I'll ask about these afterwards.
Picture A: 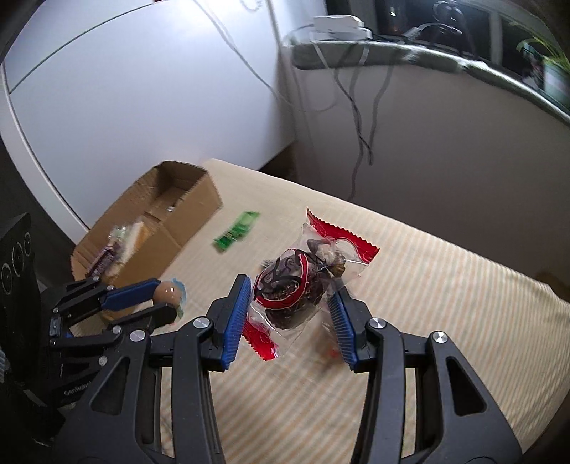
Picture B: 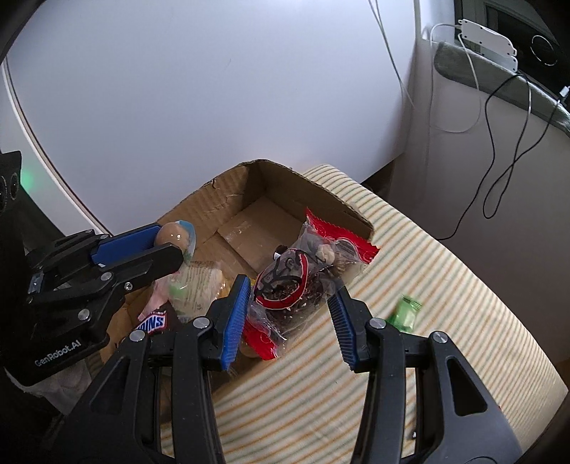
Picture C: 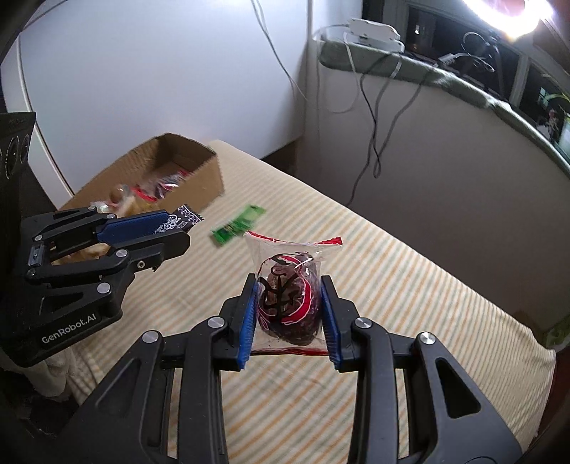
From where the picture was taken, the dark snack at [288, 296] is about 8.9 cm away.
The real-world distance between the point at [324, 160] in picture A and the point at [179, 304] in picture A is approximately 60.8 cm.
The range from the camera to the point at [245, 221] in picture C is 25.9 cm.
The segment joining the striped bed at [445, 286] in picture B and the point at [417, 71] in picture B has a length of 43.6 cm.
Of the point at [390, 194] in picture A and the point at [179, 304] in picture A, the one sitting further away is the point at [390, 194] in picture A.
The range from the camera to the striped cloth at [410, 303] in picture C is 19.3 cm.
